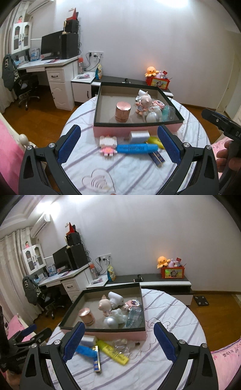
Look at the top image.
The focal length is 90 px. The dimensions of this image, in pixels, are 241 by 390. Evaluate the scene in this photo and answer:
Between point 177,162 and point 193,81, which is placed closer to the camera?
point 177,162

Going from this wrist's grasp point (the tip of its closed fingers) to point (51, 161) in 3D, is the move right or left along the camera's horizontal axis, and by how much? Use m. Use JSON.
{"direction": "left", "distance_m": 0.048}

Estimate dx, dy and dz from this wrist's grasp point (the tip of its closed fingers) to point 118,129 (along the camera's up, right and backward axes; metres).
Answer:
(-0.040, 0.001, -0.088)

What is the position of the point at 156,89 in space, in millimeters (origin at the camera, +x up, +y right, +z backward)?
(47, 189, -430)

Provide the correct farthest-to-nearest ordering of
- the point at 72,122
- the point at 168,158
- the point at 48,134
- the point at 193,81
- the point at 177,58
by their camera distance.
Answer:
the point at 193,81 → the point at 177,58 → the point at 48,134 → the point at 72,122 → the point at 168,158

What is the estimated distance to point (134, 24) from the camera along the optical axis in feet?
3.29

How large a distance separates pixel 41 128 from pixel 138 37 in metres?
1.86

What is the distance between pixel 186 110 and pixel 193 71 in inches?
59.42

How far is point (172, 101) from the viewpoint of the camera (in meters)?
0.43

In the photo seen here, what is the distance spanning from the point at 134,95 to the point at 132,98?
0.03m

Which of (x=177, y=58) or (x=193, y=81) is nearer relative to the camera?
(x=177, y=58)

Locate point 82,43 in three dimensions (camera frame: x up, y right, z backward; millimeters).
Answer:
(873, -566, -1188)

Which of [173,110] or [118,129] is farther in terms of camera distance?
[173,110]

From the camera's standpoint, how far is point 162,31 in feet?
3.31

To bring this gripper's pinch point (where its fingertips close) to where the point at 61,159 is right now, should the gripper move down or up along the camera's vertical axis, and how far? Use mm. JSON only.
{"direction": "down", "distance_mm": 19}

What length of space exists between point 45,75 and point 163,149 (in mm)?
2227

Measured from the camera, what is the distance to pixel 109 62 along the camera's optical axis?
1.35m

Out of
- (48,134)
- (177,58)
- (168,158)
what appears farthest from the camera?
(177,58)

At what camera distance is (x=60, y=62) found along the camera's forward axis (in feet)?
2.95

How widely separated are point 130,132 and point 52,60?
1.42 metres

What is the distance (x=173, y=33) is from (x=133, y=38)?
68.3 cm

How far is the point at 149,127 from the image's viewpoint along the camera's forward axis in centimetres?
22.6

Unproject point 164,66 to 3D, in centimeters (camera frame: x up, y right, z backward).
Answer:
(53.1, 74.2, -131.5)

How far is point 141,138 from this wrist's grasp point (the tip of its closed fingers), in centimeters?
12.0

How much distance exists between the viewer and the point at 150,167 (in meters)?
0.17

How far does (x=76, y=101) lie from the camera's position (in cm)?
133.0

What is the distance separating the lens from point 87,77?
1.23 m
